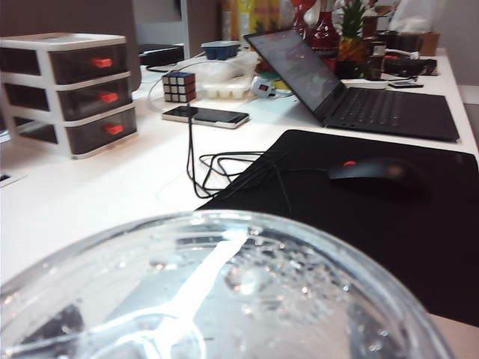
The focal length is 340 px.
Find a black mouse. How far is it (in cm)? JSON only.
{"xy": [393, 177], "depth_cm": 38.3}
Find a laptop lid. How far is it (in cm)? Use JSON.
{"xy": [316, 86], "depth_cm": 72.4}
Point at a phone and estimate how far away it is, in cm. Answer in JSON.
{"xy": [202, 116], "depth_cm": 66.8}
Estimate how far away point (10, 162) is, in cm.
48.8
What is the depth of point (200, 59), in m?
0.858
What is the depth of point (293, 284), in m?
0.262
